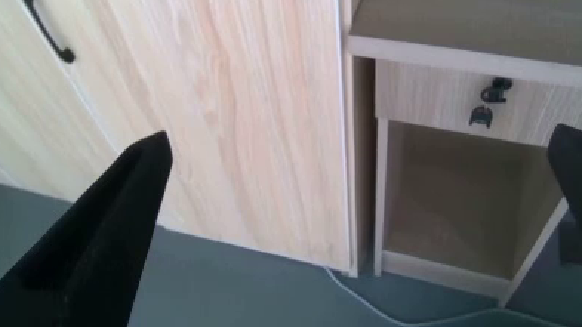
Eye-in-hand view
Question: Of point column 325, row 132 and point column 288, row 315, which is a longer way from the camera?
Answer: point column 288, row 315

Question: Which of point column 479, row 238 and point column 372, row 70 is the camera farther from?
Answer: point column 479, row 238

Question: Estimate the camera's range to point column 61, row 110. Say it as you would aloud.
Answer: eight hundred fifty-two millimetres

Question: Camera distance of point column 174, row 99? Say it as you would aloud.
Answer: seven hundred twenty-four millimetres

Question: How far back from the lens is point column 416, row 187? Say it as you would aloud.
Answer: one thousand sixty-nine millimetres

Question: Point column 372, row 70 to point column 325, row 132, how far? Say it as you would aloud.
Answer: one hundred six millimetres

